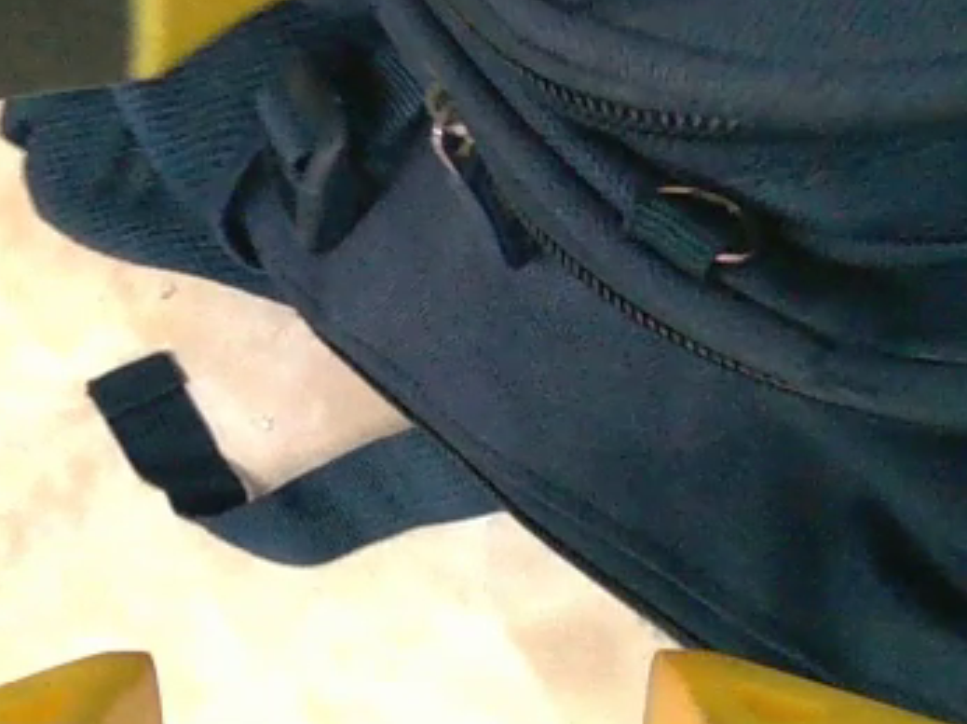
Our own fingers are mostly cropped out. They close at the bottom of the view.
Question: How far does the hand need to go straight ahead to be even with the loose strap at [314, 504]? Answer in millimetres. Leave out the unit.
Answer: 160

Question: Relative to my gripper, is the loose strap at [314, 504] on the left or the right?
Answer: left

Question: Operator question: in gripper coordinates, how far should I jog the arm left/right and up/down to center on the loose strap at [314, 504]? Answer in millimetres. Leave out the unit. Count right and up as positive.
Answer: [-21, -98]

